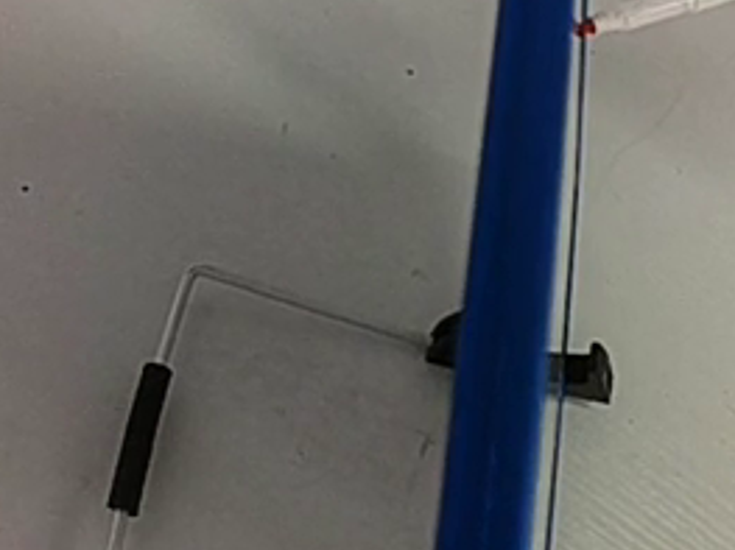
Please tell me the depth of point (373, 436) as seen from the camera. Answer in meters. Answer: approx. 0.348 m
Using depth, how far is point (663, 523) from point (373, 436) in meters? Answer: approx. 0.123 m
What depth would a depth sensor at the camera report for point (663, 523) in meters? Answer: approx. 0.360 m
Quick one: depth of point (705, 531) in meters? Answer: approx. 0.363 m
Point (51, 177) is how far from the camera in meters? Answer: approx. 0.365 m
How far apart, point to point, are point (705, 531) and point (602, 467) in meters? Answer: approx. 0.053 m
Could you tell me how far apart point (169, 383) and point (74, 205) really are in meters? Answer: approx. 0.082 m
